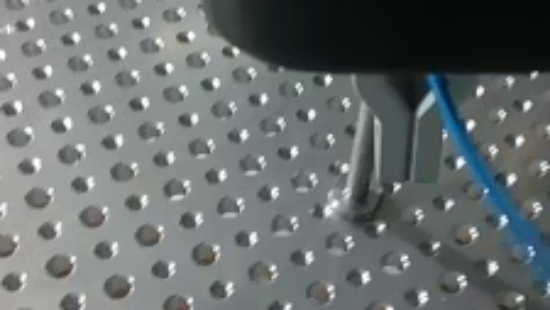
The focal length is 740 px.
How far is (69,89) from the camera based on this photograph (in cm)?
29.2

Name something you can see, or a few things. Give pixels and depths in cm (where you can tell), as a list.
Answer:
- thin upright post (360, 152): 23.9 cm
- blue cable (548, 264)

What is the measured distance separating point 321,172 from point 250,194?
0.090 feet

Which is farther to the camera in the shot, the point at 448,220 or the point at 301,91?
the point at 301,91

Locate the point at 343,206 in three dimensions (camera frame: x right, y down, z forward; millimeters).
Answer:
(24, 18, 260)

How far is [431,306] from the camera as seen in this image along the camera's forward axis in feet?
0.789

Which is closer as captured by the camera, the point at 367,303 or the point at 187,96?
the point at 367,303

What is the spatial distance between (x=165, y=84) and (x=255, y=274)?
0.090m

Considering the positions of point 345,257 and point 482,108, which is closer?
point 345,257

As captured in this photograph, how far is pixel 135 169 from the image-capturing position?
0.889 ft

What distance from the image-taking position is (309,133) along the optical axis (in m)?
0.283

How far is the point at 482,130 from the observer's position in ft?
0.937

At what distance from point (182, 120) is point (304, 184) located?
5.3 centimetres

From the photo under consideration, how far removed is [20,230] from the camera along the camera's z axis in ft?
0.836

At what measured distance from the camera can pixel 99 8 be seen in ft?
1.054

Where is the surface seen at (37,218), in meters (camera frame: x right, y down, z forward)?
(-0.078, 0.021, 0.257)

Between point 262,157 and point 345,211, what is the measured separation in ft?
0.126

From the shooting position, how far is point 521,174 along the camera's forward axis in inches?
10.78
